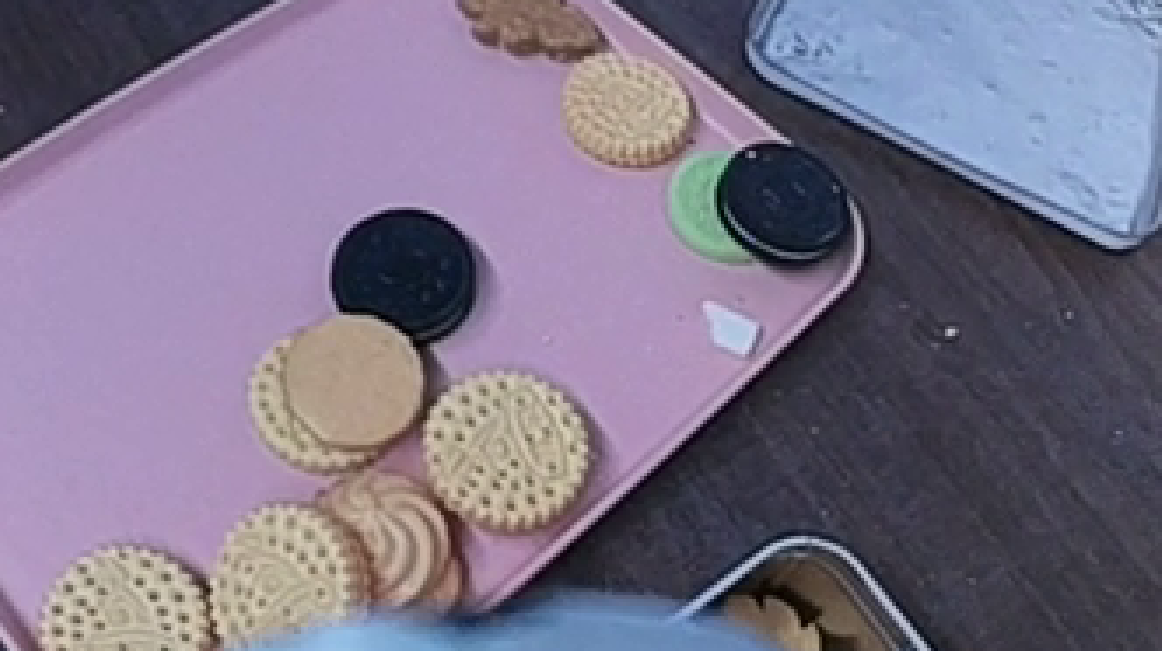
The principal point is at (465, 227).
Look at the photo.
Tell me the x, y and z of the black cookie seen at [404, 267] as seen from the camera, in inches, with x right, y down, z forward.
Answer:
(-0.8, 0.5, 14.7)
